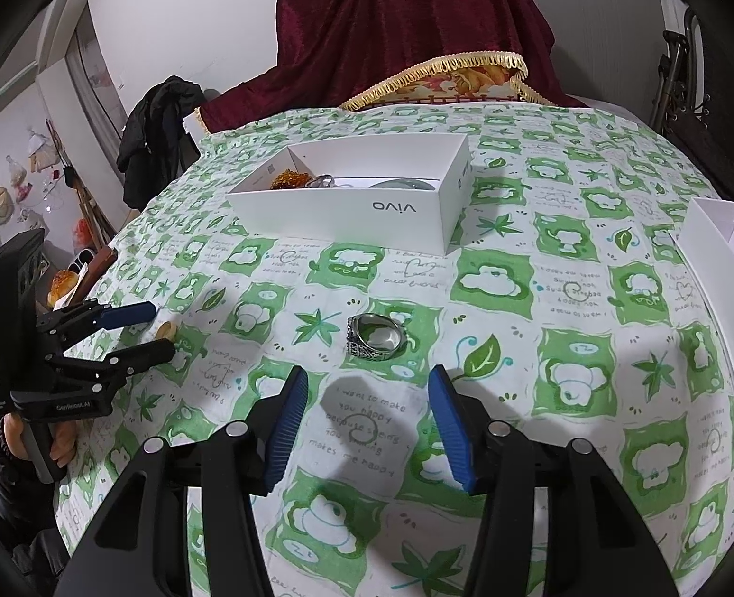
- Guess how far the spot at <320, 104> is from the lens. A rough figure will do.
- Maybe 47 cm.
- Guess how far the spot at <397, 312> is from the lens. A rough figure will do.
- Maybe 15 cm.
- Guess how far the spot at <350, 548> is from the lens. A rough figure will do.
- Maybe 8 cm.
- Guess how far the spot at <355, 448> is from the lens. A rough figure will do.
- Maybe 11 cm.
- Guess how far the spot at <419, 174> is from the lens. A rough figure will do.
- Maybe 23 cm.
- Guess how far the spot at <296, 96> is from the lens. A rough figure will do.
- Maybe 44 cm.
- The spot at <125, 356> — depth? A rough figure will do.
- Depth: 14 cm.
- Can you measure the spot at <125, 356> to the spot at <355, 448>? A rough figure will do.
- ~16 cm
